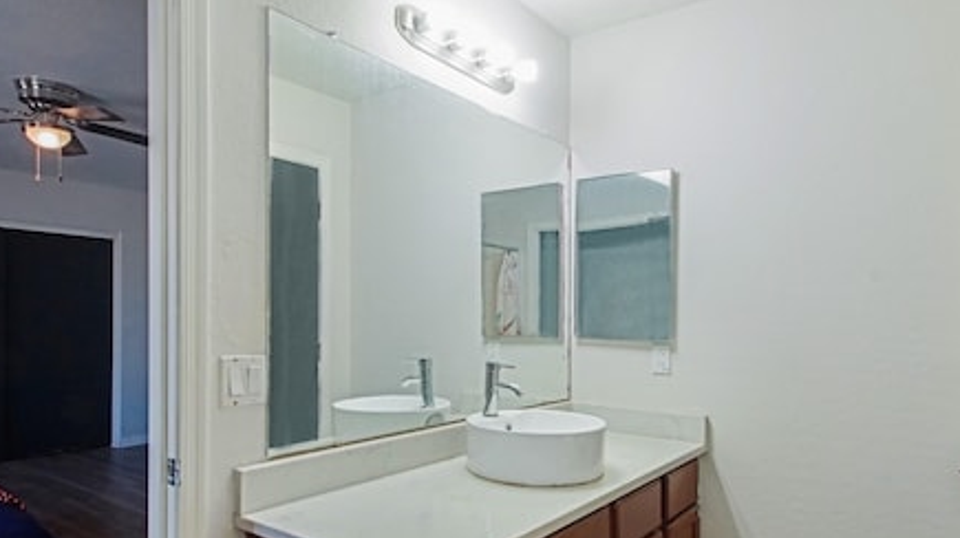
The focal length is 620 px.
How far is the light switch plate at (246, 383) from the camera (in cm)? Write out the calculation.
Opposite edges: (243, 354), (243, 405)
True size ≈ 11.3 cm
Size in the image = 405 - 354 = 51 px
Distance = focal length · true size / size in the image = 620 · 11.3 / 51 = 137.4 cm
